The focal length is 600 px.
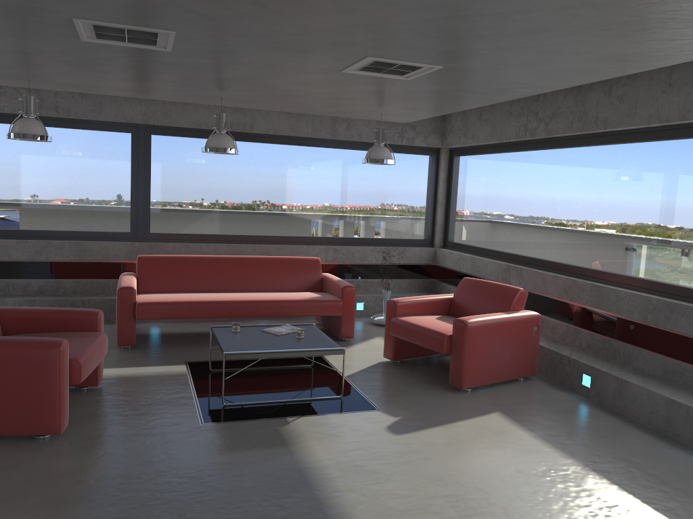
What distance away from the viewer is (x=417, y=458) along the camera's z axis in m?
4.00

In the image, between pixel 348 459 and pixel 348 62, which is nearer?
pixel 348 459

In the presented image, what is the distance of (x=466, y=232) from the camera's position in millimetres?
8571

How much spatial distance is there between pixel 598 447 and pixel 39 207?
6.67 meters

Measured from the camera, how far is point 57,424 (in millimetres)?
3971

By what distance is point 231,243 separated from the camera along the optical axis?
8115 mm

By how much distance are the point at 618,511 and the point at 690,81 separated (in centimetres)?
348

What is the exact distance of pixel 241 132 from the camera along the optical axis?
7978 millimetres

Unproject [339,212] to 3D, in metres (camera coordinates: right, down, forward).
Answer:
(-0.10, -0.68, 8.64)

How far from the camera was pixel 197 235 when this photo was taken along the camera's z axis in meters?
7.98

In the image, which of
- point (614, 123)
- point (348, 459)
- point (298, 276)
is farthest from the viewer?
point (298, 276)

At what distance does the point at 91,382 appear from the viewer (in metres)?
4.93

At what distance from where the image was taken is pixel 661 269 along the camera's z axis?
5.37m

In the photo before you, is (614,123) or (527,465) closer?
(527,465)

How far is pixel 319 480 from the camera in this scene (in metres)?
3.63

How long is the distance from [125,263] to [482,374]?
4.70 m

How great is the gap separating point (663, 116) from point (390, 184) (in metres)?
4.24

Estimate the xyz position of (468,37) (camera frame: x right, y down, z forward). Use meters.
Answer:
(0.69, -1.25, 3.38)

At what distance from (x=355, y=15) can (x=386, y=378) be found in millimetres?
3567

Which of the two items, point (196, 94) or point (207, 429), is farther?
point (196, 94)

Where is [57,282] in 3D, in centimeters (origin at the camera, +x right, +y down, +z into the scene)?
(-356, 28, 740)

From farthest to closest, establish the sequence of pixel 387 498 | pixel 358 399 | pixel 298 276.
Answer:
1. pixel 298 276
2. pixel 358 399
3. pixel 387 498

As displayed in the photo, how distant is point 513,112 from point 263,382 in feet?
14.3
